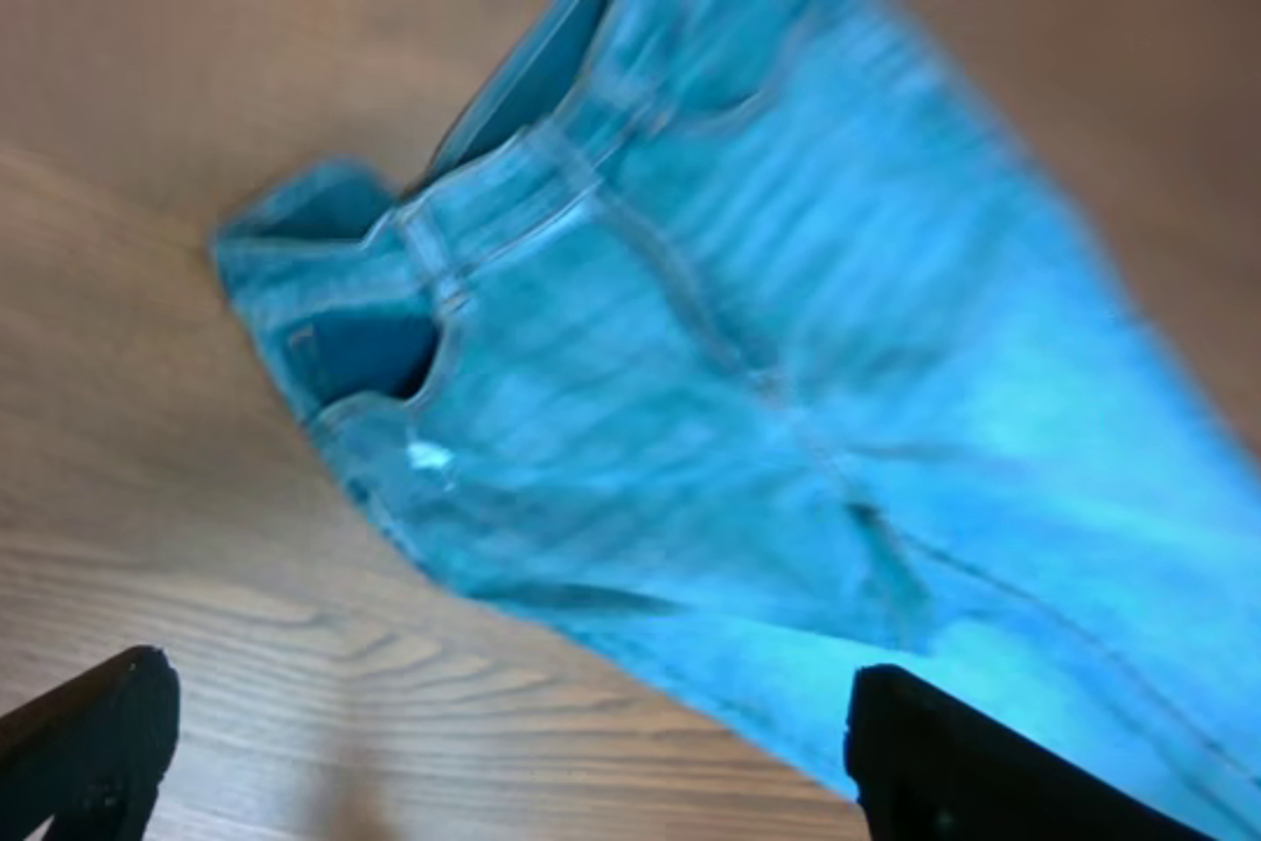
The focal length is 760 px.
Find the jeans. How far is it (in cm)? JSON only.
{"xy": [732, 381], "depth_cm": 40.1}
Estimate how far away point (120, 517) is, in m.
0.369
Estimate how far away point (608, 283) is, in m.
0.378
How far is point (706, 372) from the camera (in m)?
0.400
